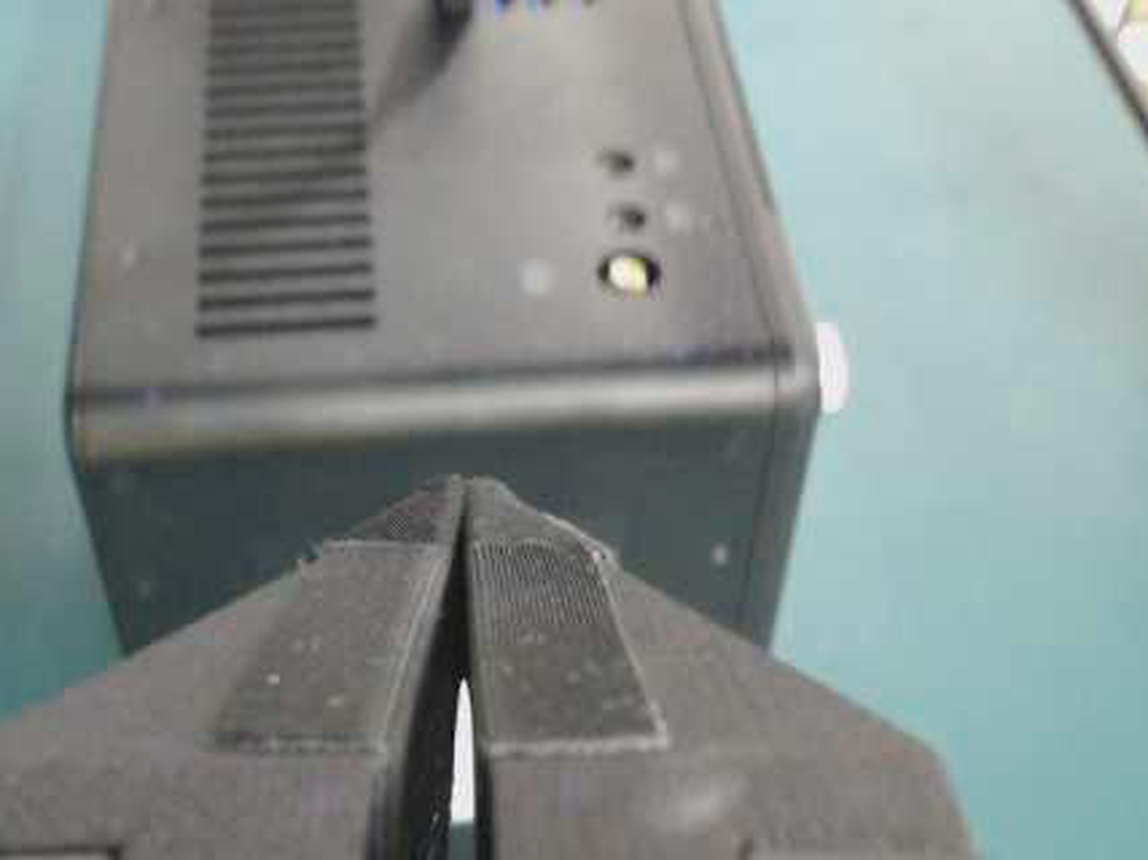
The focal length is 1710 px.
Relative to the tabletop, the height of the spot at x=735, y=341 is 19.7 cm.
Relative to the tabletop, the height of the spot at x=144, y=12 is 19.5 cm.
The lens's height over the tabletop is 39.0 cm.
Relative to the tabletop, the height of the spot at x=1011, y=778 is 0.0 cm.
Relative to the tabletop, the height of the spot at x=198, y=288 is 19.5 cm.
